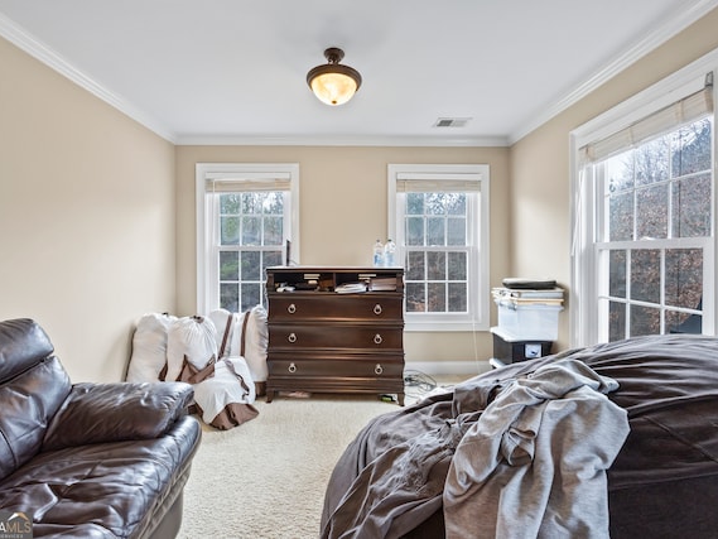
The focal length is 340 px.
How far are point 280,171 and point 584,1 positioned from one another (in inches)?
106

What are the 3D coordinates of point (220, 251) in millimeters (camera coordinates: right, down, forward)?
(-1509, -192, 3665)

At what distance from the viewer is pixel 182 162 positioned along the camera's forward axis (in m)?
3.56

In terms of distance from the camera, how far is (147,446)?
4.68ft

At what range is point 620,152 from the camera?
2.22m

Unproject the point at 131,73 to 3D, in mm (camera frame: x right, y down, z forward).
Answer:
(-1581, -1362, 2342)

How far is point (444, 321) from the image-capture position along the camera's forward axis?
3.69m

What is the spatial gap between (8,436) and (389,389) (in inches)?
92.6

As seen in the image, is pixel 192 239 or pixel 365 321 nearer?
pixel 365 321

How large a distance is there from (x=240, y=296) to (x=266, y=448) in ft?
5.91

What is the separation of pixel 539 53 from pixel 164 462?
9.75 feet

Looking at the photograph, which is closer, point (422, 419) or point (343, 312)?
point (422, 419)

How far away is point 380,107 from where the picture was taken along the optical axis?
2.86 meters

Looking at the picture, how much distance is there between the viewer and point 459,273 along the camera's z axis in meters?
3.75

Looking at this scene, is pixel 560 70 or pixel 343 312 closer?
pixel 560 70

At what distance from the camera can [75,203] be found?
230 cm

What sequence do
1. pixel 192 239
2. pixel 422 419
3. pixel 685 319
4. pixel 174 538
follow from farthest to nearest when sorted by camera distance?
pixel 192 239, pixel 685 319, pixel 174 538, pixel 422 419

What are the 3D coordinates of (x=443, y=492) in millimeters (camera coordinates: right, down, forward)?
(191, 504, 766)

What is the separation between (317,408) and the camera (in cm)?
288

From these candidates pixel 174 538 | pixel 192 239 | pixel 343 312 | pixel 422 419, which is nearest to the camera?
pixel 422 419

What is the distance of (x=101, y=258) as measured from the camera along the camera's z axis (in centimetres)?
255

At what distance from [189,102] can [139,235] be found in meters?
1.22

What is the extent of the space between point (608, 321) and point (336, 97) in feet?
8.03
